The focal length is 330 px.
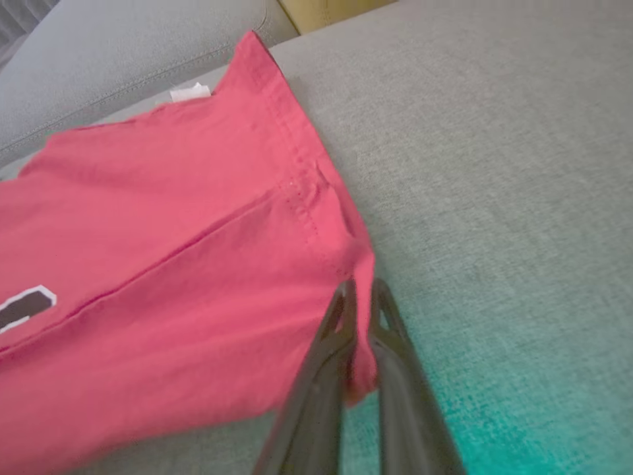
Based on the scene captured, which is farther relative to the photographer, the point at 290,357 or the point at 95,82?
the point at 95,82

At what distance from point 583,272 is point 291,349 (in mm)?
107

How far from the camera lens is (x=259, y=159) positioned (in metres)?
0.18

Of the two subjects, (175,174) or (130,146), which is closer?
(175,174)

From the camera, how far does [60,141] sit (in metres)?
0.24

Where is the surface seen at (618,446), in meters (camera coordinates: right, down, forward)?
(0.084, 0.058, 0.074)

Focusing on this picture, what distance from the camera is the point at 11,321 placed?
0.527 feet

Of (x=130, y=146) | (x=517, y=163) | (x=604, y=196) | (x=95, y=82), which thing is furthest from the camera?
(x=95, y=82)

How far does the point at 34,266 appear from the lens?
18.0 centimetres

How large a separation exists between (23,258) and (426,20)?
302 millimetres

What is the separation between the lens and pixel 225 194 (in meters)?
0.17

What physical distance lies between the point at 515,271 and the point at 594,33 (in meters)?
0.18

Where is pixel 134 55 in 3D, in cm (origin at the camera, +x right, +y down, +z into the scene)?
(-24.1, -24.2, 47.4)

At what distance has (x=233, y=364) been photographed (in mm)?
116

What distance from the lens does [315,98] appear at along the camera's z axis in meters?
0.21

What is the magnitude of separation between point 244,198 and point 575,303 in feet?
0.47

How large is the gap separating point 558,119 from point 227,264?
6.55 inches

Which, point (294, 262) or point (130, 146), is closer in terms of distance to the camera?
point (294, 262)

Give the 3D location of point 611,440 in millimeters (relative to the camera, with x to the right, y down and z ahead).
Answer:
(83, 57, 75)

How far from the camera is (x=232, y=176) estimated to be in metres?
0.18

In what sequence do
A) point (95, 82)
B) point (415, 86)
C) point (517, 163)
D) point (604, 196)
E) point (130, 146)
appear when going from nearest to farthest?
1. point (604, 196)
2. point (517, 163)
3. point (415, 86)
4. point (130, 146)
5. point (95, 82)

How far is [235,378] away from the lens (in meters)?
0.11

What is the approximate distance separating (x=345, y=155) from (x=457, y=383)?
0.12 metres
